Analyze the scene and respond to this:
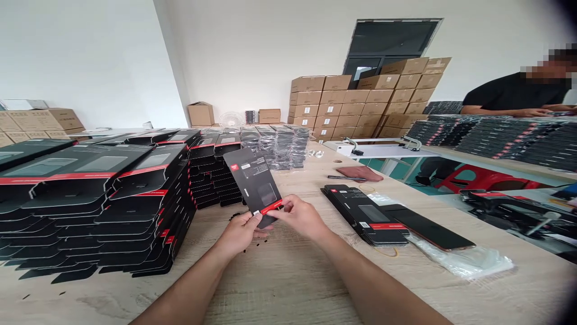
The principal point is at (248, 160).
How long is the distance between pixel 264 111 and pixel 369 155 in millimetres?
1802

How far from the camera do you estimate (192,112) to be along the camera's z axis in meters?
2.21

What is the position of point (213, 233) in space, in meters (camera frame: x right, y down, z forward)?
(-0.097, 0.264, 0.394)

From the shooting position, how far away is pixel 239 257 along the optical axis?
326 mm

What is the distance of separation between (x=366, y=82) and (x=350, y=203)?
2.83 m

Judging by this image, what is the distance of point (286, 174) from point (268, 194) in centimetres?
36.1

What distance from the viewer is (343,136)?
2501 millimetres

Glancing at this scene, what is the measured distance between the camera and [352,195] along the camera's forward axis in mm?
481

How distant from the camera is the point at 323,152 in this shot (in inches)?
38.48

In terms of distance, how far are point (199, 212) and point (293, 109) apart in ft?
7.63

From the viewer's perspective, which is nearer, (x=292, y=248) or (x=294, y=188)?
(x=292, y=248)

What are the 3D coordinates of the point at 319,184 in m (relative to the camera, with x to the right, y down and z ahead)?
(0.302, 0.139, 0.611)

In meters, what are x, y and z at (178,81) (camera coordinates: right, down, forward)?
(-0.936, -1.396, 1.929)

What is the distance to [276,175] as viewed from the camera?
0.70m

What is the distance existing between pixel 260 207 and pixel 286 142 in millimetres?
422

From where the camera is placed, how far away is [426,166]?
72.89 inches

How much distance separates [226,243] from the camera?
0.27 metres

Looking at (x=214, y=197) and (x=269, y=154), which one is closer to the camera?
(x=214, y=197)

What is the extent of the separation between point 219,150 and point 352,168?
2.184 feet

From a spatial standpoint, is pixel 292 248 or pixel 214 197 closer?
pixel 292 248

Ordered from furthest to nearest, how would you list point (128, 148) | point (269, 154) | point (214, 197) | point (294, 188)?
point (269, 154) → point (294, 188) → point (214, 197) → point (128, 148)

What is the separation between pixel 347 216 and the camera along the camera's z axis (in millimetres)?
418

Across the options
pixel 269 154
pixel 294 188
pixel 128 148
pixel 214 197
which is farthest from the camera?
pixel 269 154
